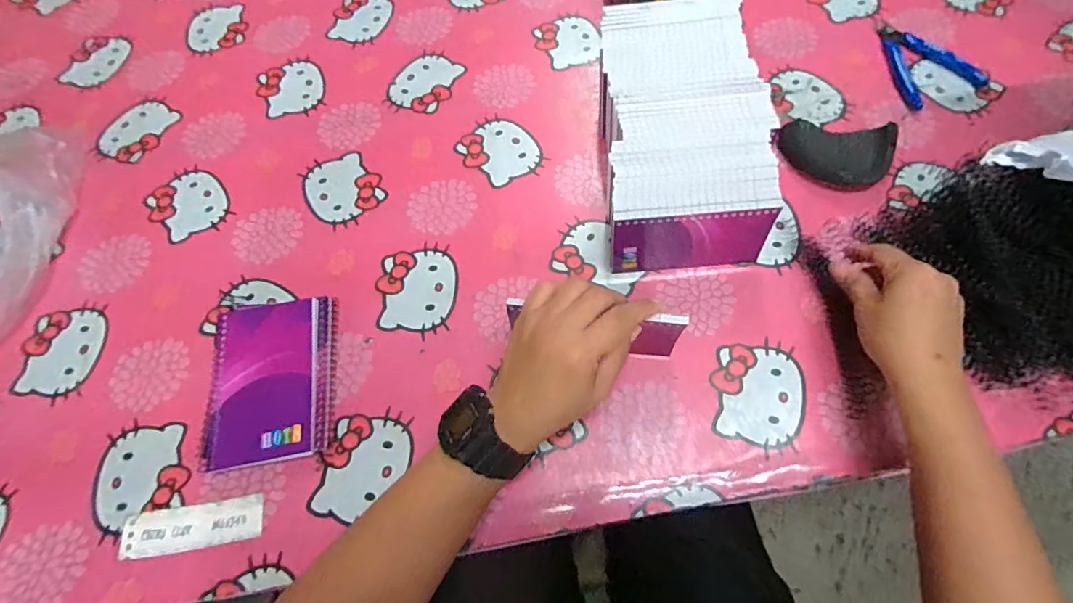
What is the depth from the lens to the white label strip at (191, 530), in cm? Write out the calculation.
Opposite edges: (119, 541), (263, 516)
Real span across the line of sight ~ 11.2 cm
Span in pixels = sqrt((263 - 119)**2 + (541 - 516)**2) = 146 px
Focal length ~ 510 px
Depth = focal length * real span / span in pixels = 510 * 11.2 / 146 = 39.1 cm
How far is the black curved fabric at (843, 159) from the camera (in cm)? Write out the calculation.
Opposite edges: (773, 141), (896, 146)
Real span across the line of sight ~ 11.7 cm
Span in pixels = sqrt((896 - 773)**2 + (146 - 141)**2) = 123 px
Depth = focal length * real span / span in pixels = 510 * 11.7 / 123 = 48.5 cm
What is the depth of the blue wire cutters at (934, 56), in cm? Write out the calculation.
Opposite edges: (886, 24), (916, 111)
Real span across the line of sight ~ 9.9 cm
Span in pixels = sqrt((916 - 886)**2 + (111 - 24)**2) = 92 px
Depth = focal length * real span / span in pixels = 510 * 9.9 / 92 = 54.9 cm
